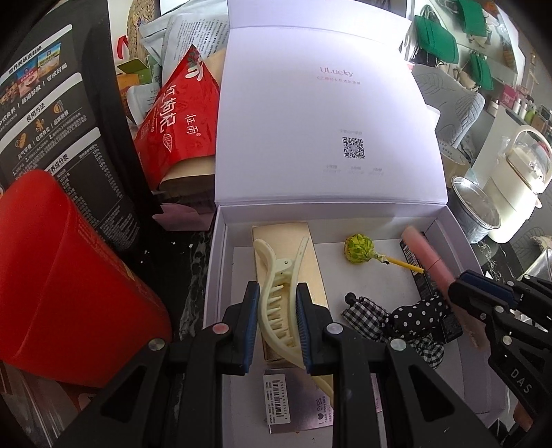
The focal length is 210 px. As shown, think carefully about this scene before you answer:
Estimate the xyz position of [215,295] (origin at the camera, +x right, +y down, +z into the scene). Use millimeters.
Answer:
(-37, 38, 122)

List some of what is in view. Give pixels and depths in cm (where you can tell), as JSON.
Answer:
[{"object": "open white box", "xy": [220, 220], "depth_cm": 15.3}, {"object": "green lollipop", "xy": [360, 248], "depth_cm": 17.0}, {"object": "red container", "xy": [68, 283]}, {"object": "red snack pouch", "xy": [179, 114], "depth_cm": 15.6}, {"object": "gold box", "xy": [310, 262], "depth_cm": 14.6}]

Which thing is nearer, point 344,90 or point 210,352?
point 210,352

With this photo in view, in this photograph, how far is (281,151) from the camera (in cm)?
15.5

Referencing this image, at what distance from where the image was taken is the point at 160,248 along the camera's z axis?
0.200 m

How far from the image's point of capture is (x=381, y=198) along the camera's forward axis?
16.0cm

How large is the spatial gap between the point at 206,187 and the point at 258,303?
0.374 ft

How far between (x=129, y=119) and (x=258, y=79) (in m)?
0.207

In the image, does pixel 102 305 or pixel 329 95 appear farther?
pixel 329 95

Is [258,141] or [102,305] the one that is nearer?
[102,305]

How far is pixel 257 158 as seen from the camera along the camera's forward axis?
0.507ft

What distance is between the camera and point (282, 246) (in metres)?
0.153

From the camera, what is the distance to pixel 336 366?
0.208 feet

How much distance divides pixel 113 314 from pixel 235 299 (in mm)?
101

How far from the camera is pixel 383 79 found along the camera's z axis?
16.1 cm

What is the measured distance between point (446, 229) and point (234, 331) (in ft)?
0.702

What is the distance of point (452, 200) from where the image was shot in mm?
198

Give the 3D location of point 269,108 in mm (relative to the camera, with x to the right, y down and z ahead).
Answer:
(-4, -105, 155)
